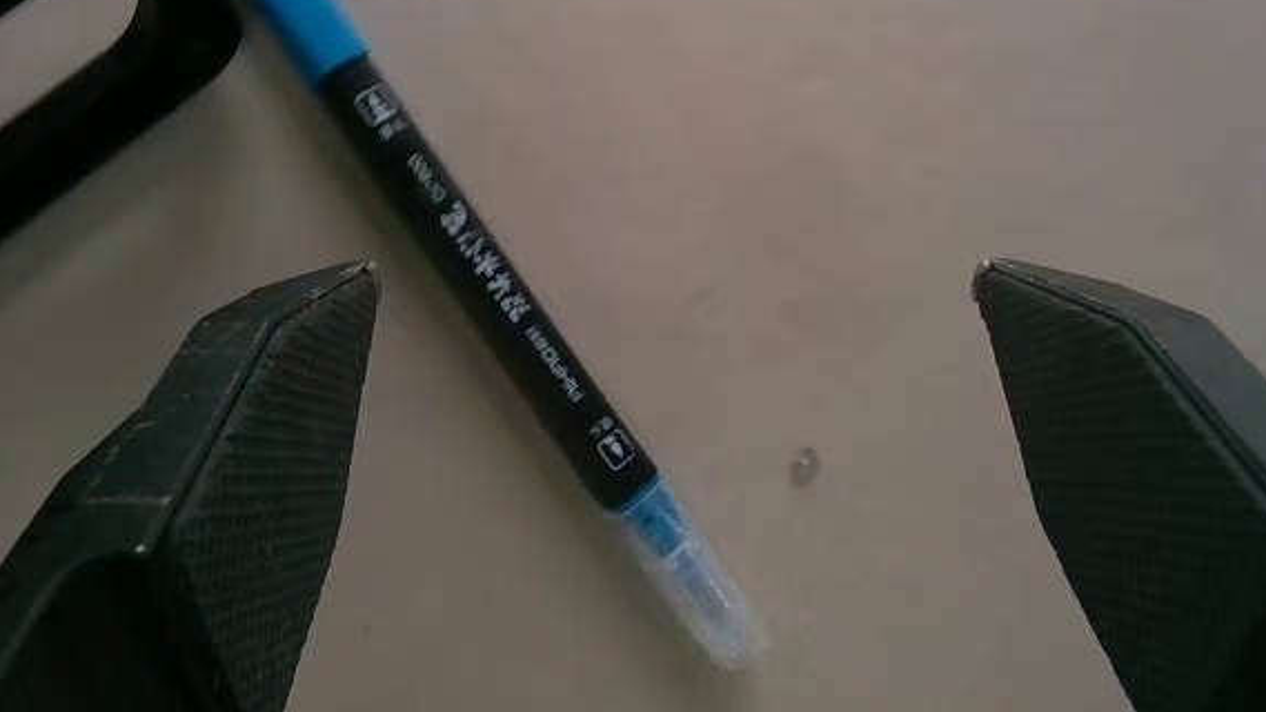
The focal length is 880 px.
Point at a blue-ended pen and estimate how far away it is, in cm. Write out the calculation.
Position in the image: (581, 419)
Endpoints: (457, 296), (508, 261)
Apparent span = sqrt((508 - 457)^2 + (296 - 261)^2) = 62 px
Real span ≈ 1.1 cm
Distance from the camera = focal length * real span / apparent span = 880 * 1.1 / 62 = 15.6 cm
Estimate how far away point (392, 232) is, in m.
0.16
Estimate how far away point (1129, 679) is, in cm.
7.2
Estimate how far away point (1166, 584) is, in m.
0.07
